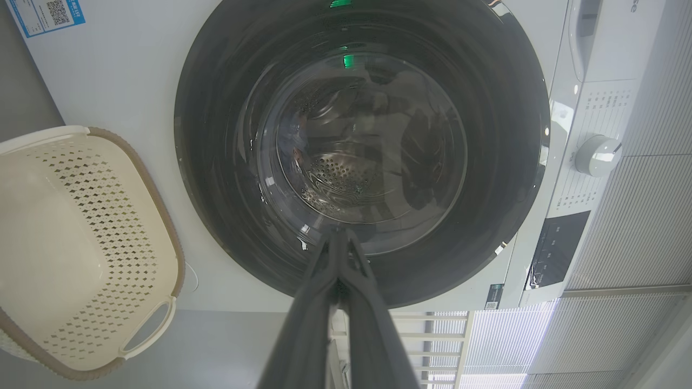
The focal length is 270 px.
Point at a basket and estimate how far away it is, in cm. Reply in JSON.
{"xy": [92, 262], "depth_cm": 43.8}
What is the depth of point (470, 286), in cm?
46.4
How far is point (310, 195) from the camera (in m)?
0.437
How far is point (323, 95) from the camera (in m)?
0.357
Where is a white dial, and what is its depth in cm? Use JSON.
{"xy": [599, 154], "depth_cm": 34.1}
